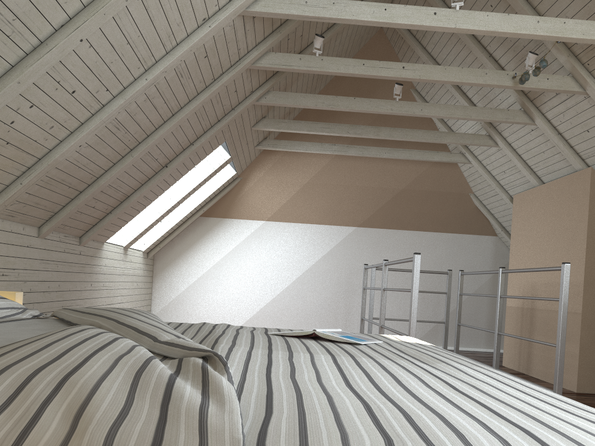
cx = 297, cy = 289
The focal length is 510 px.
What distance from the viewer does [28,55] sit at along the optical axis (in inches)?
66.0

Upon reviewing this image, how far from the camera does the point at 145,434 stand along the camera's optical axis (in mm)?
528

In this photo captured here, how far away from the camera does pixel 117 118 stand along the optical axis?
2.46 meters

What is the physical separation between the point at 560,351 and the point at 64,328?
2.51 m

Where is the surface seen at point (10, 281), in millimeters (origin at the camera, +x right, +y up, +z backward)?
(-1456, 38, -2589)

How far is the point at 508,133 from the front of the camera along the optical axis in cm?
409

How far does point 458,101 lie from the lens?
4.33 meters

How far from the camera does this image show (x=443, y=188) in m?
5.36

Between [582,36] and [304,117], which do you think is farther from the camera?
[304,117]

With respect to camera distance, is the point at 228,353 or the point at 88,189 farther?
the point at 88,189

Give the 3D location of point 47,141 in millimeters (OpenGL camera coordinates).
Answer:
(-1073, 634, -2198)

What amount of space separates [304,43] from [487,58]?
1.29m

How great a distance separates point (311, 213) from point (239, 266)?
975mm

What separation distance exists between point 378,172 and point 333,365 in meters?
4.52

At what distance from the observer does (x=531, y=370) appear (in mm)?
4105

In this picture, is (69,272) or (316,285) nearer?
(69,272)

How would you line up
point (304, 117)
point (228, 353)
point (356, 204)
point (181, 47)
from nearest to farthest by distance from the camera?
point (228, 353) → point (181, 47) → point (304, 117) → point (356, 204)

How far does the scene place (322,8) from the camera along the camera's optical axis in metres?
2.38

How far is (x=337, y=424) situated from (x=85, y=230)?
3223 millimetres

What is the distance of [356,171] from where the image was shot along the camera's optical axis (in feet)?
17.2

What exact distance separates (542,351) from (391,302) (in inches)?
76.8

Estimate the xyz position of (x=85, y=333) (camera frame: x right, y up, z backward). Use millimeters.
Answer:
(-405, -83, -976)

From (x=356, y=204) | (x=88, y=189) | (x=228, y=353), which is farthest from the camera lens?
(x=356, y=204)
